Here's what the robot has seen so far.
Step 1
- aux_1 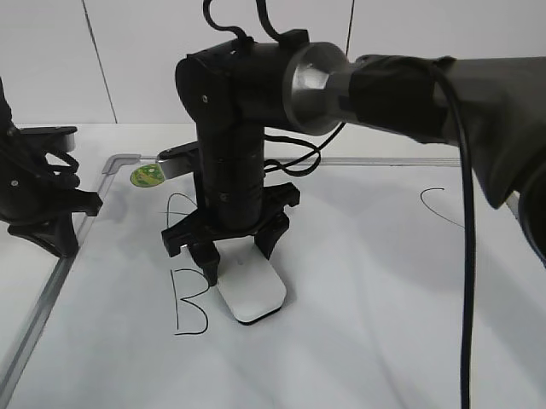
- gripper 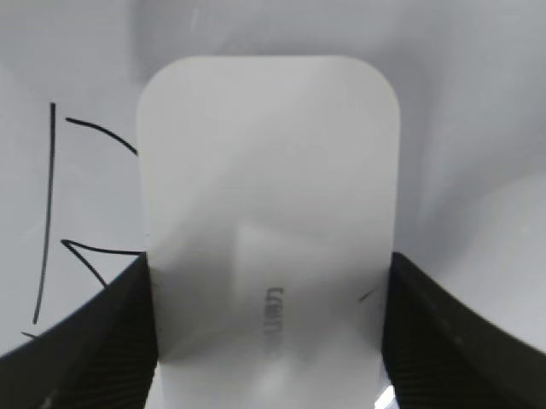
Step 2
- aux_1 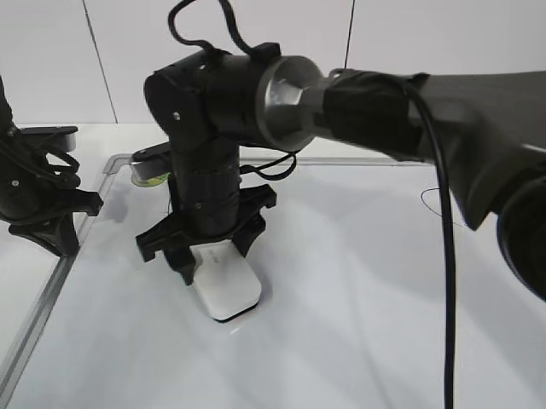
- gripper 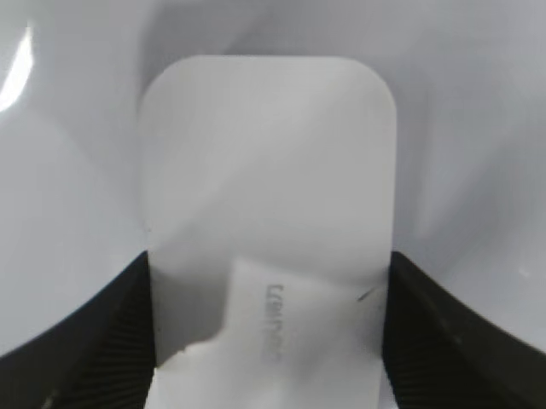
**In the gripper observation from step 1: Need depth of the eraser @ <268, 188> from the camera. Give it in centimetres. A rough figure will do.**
10 centimeters

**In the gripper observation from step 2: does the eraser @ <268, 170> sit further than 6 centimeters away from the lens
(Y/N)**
Y

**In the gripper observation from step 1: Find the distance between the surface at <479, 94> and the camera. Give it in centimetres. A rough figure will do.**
12 centimeters

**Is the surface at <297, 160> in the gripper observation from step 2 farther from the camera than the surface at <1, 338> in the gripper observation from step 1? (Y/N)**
N

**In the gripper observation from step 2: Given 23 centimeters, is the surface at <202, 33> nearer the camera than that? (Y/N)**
Y

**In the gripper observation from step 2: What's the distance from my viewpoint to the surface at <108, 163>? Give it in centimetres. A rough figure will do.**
13 centimeters

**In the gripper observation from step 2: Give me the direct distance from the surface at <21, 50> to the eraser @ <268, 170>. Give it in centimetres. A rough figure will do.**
8 centimeters

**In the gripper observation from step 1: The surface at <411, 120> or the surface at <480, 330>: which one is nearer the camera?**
the surface at <480, 330>

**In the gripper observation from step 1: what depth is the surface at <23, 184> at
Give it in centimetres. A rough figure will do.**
14 centimeters

